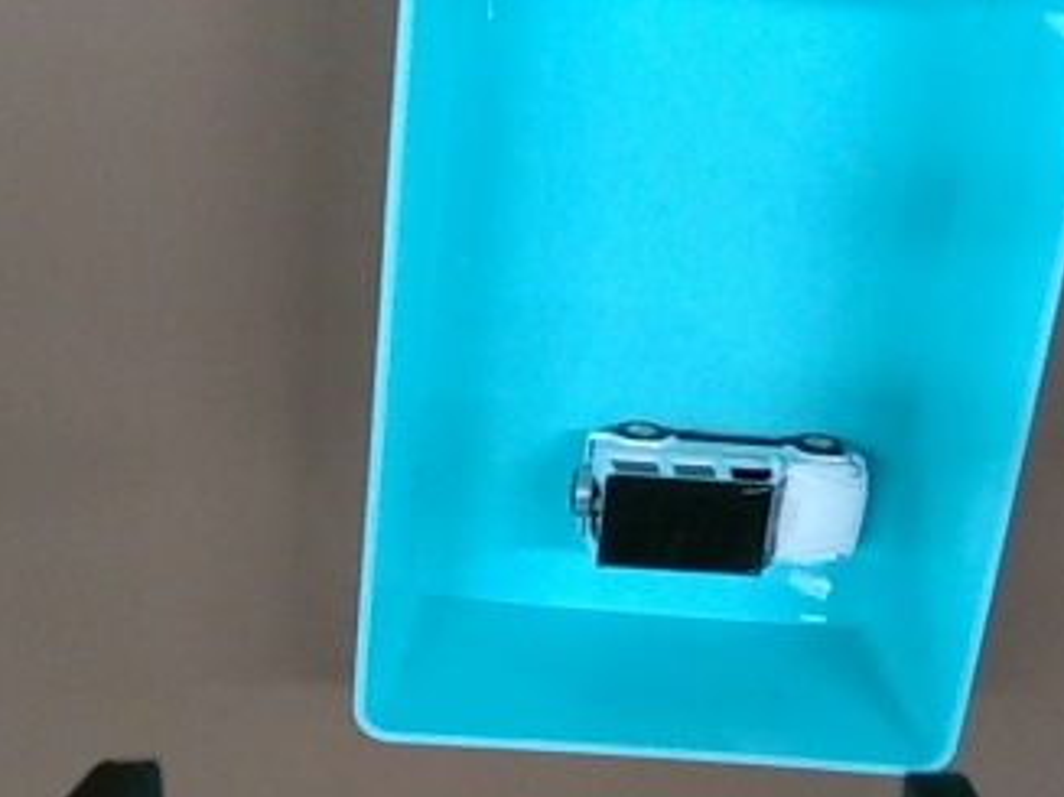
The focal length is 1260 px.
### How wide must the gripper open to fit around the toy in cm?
5.5 centimetres

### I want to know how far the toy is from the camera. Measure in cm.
50.0 centimetres

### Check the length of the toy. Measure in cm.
11.8 centimetres

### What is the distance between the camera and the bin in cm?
49.1 centimetres

